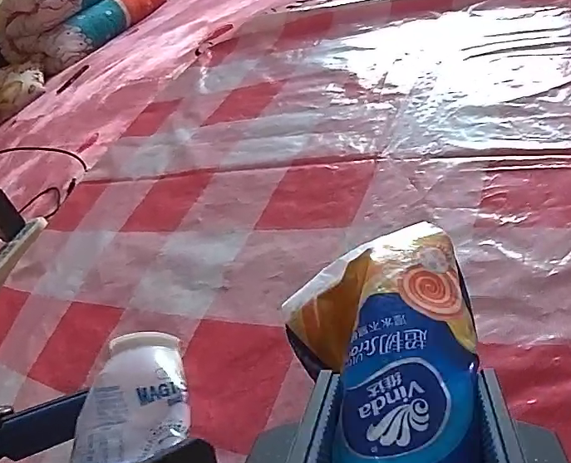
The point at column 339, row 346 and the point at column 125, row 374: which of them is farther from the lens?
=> The point at column 125, row 374.
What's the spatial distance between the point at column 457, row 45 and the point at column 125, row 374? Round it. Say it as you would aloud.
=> Twelve inches.
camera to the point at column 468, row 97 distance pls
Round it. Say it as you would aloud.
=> Eleven inches.
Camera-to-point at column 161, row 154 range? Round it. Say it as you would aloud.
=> Fifteen inches.
